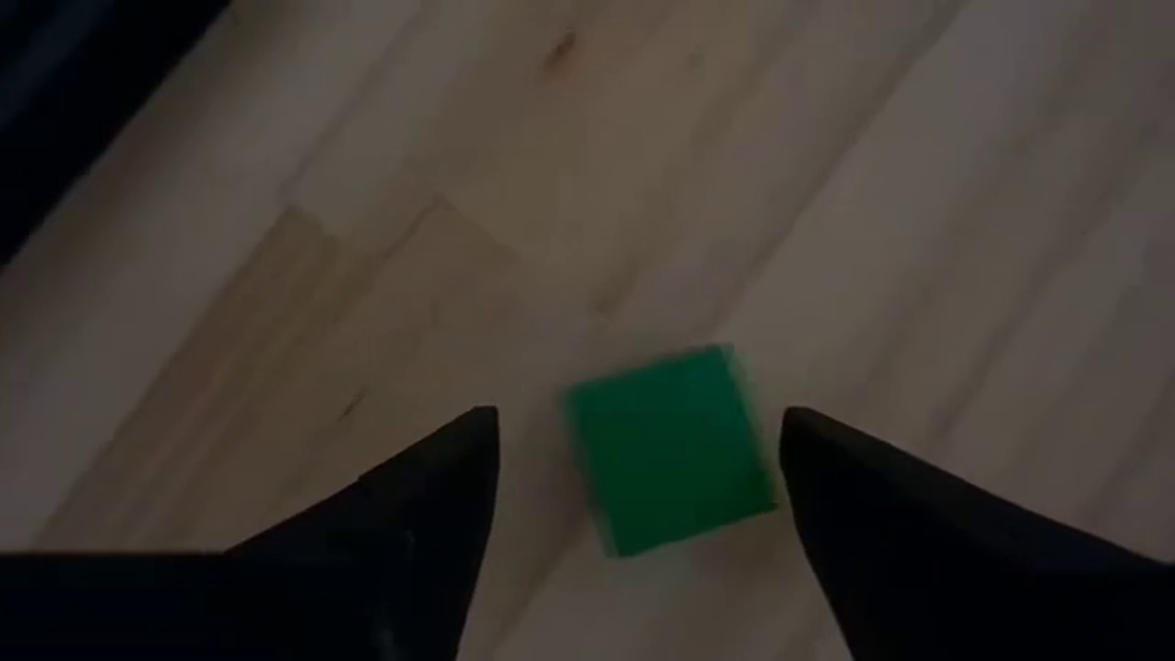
Quick check: width of the small green cube @ x=663, y=428 in cm? 2.9cm.
I'd like the distance from the camera to the small green cube @ x=663, y=428. Answer in cm. 9.8cm.
